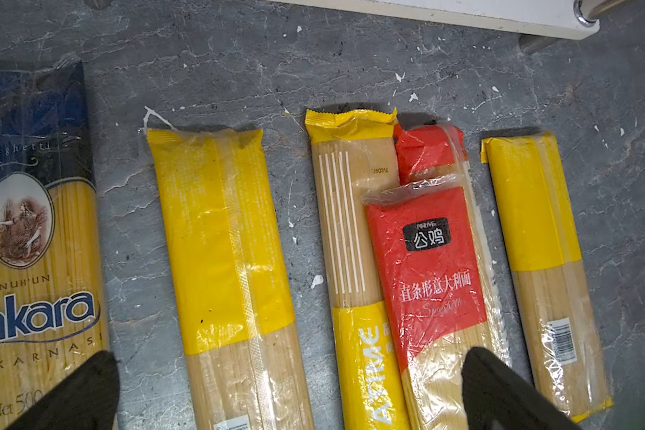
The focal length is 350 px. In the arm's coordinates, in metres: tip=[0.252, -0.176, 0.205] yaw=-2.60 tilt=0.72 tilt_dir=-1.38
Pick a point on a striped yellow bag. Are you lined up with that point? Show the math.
Striped yellow bag: at (351, 224)
Where the gripper would land, going straight down: (220, 298)
Gap right in the image ≈ 0.105 m
Gap up in the image ≈ 0.051 m
Image right, in the arm's axes = (cos(yaw), sin(yaw)) = (cos(-2.60), sin(-2.60)) = (-0.857, -0.516)
Image up, in the arm's axes = (-sin(yaw), cos(yaw)) = (0.516, -0.857)
Move = gap right × image right + gap up × image up = 0.105 × (-0.857, -0.516) + 0.051 × (0.516, -0.857) = (-0.064, -0.098) m
Target = tip + move = (0.252, -0.176) + (-0.064, -0.098) = (0.188, -0.274) m
Length of the move = √((-0.064)² + (-0.098)²) = 0.117 m
Lined up (within 0.02 m)? 0.117 ≥ 0.02, so no
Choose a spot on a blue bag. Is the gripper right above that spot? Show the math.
Blue bag: at (30, 256)
Where the gripper would land, going straight down: (220, 298)
Gap right in the image ≈ -0.118 m
Gap up in the image ≈ 0.029 m
Image right, in the arm's axes = (cos(yaw), sin(yaw)) = (cos(-2.60), sin(-2.60)) = (-0.857, -0.516)
Image up, in the arm's axes = (-sin(yaw), cos(yaw)) = (0.516, -0.857)
Move = gap right × image right + gap up × image up = -0.118 × (-0.857, -0.516) + 0.029 × (0.516, -0.857) = (0.116, 0.036) m
Target = tip + move = (0.252, -0.176) + (0.116, 0.036) = (0.368, -0.140) m
Length of the move = √(0.116² + 0.036²) = 0.121 m
Lined up (within 0.02 m)? 0.121 ≥ 0.02, so no
